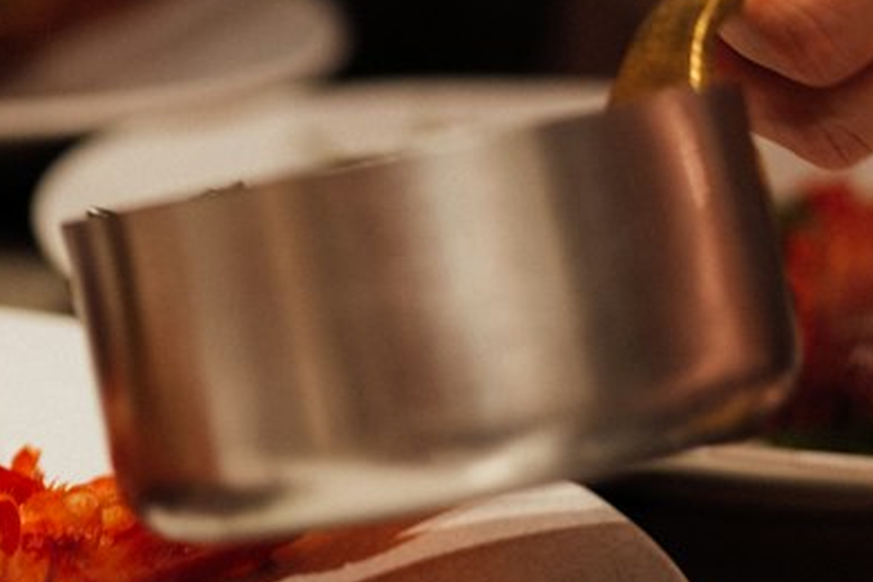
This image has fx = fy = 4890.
Please tell me the depth of the small metal saucepan as seen from the camera.
[A] 14.0 inches [B] 7.3 inches [C] 26.9 inches [D] 51.7 inches
C
